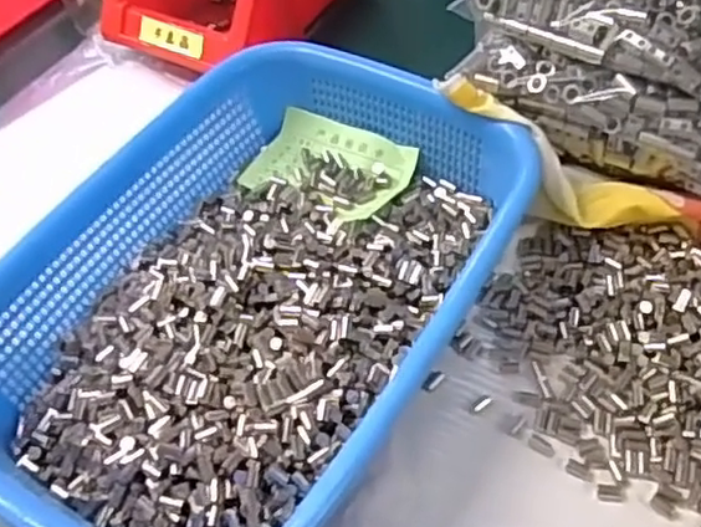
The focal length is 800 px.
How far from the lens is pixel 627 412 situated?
0.382 m

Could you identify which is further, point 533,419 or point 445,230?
point 445,230

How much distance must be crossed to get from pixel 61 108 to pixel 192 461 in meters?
0.288

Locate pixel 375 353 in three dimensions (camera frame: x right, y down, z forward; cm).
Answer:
(1.3, 4.4, 38.9)

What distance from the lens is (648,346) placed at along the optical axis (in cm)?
39.2

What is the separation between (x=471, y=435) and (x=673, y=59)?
205 mm

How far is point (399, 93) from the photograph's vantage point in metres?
0.456

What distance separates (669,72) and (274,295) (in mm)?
223

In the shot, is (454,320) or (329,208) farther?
(329,208)

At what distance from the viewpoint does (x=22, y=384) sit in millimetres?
420

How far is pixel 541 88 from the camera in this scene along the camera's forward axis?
0.404m

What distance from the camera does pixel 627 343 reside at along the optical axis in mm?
396

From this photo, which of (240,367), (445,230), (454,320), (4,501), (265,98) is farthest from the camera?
(265,98)

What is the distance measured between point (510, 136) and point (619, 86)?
62 millimetres

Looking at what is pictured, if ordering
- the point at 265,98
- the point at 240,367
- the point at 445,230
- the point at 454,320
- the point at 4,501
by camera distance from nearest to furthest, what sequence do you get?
1. the point at 4,501
2. the point at 454,320
3. the point at 240,367
4. the point at 445,230
5. the point at 265,98

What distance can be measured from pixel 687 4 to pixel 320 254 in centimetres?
22.4

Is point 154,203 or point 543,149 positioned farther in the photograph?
point 154,203

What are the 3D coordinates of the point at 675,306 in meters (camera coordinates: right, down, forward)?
(0.165, 0.022, 0.390)

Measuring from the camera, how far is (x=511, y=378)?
1.333ft

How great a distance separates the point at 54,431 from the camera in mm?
397

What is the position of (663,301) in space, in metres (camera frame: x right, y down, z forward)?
(0.160, 0.020, 0.394)

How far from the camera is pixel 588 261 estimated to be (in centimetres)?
42.9
